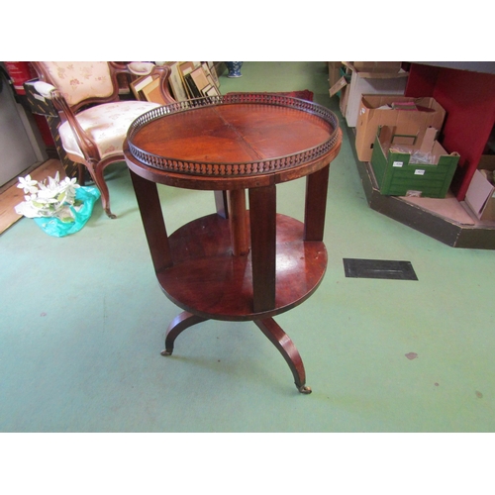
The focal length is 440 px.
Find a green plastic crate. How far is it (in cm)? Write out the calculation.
Position in the image: (409, 172)
Edges: (372, 153), (451, 178)
Apparent size = sqrt((451 - 372)^2 + (178 - 153)^2) = 83 px
Real size ≈ 40.6 cm
Depth = focal length * real size / apparent size = 440 * 40.6 / 83 = 215.2 cm
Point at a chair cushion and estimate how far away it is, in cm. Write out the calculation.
Position in the image: (105, 126)
Edges: (62, 146), (157, 103)
Apparent size = sqrt((157 - 62)^2 + (146 - 103)^2) = 104 px
Real size ≈ 53.8 cm
Depth = focal length * real size / apparent size = 440 * 53.8 / 104 = 227.6 cm
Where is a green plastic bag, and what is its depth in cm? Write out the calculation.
Position in the image: (76, 212)
Edges: (48, 234), (99, 192)
Apparent size = sqrt((99 - 48)^2 + (234 - 192)^2) = 66 px
Real size ≈ 34.4 cm
Depth = focal length * real size / apparent size = 440 * 34.4 / 66 = 229.3 cm
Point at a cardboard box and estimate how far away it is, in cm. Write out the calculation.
Position in the image: (394, 118)
Edges: (355, 129), (442, 107)
Apparent size = sqrt((442 - 355)^2 + (129 - 107)^2) = 90 px
Real size ≈ 48.9 cm
Depth = focal length * real size / apparent size = 440 * 48.9 / 90 = 239.1 cm
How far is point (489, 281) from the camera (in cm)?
185.9
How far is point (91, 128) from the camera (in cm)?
222.4
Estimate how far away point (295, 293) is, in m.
1.409
